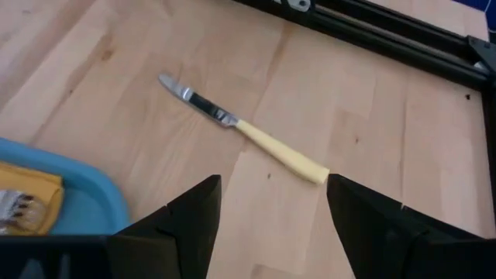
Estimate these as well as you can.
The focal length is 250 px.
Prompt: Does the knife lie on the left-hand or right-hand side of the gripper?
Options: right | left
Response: right

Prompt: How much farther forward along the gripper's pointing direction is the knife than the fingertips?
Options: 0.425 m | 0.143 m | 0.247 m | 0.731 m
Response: 0.143 m

